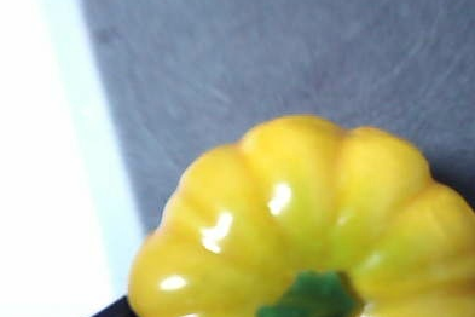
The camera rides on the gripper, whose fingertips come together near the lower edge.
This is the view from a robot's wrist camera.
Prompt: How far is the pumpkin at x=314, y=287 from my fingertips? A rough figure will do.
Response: ~3 centimetres

